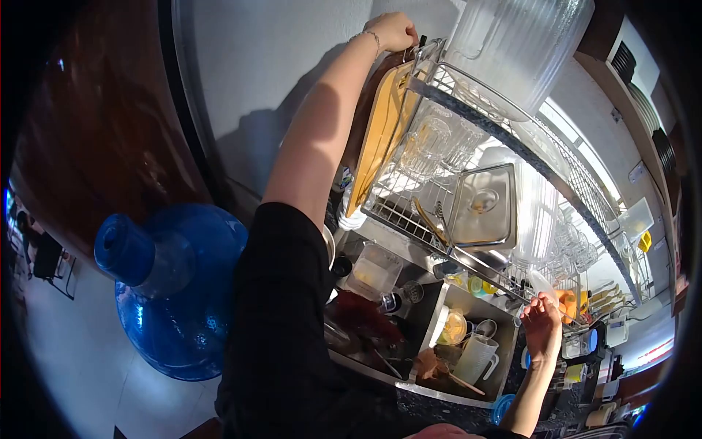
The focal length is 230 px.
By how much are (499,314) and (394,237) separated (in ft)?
1.86

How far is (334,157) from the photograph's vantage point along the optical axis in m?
0.21

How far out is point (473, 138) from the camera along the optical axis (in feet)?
1.33

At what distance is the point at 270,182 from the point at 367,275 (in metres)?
0.68

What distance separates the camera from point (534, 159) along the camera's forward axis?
0.19 metres

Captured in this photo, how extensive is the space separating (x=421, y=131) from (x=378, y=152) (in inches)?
3.97

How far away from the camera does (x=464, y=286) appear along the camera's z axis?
0.74m

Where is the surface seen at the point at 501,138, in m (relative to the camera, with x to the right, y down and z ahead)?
(0.171, -0.099, 0.201)

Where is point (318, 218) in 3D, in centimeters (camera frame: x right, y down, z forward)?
(-3.2, -0.6, 21.2)

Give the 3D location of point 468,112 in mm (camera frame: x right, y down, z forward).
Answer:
(127, -124, 200)

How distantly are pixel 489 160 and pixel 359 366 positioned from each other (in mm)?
653

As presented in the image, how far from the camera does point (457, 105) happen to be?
20.1 cm

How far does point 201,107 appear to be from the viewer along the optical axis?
0.88 m

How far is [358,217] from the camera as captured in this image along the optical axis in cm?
66.2

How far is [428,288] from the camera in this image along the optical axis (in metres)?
0.77

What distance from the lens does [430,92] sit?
20.6 cm
